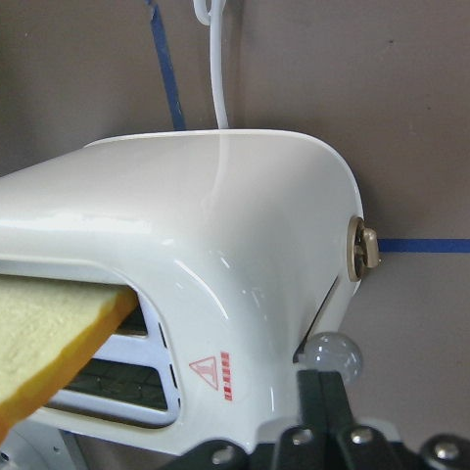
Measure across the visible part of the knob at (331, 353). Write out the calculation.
Real span ≈ 2.4 cm
Endpoints: (305, 345), (362, 364)
Apparent span = sqrt((362 - 305)^2 + (364 - 345)^2) = 60 px
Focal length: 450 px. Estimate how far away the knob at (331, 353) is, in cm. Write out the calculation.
Depth = focal length * real span / apparent span = 450 * 2.4 / 60 = 18.0 cm
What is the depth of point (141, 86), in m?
0.323
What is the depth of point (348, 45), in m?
0.266
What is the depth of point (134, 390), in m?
0.218
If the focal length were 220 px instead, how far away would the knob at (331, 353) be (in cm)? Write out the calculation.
Depth = focal length * real span / apparent span = 220 * 2.4 / 60 = 8.8 cm
